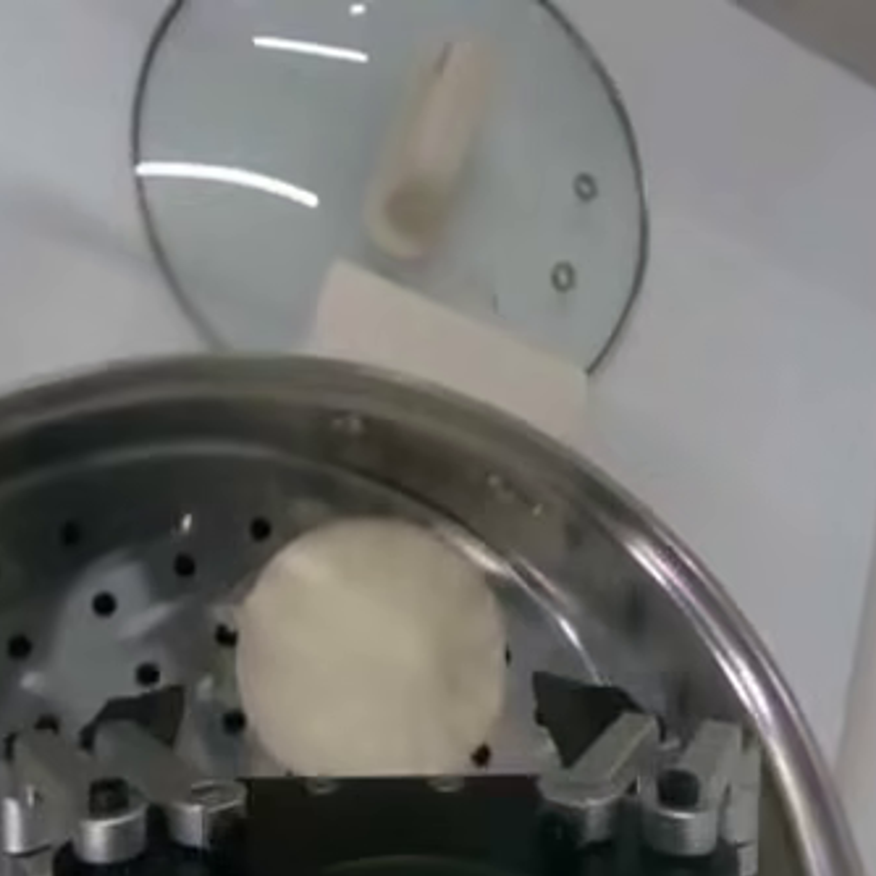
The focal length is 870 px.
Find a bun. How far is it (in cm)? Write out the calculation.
Location: (365, 643)
Edge pixels: (237, 646), (507, 646)
Apparent size = 507 - 237 = 270 px
True size: about 7.0 cm
Distance from the camera = focal length * true size / apparent size = 870 * 7.0 / 270 = 22.6 cm
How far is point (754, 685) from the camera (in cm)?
21.1
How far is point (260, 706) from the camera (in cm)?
22.4
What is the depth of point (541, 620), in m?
0.267
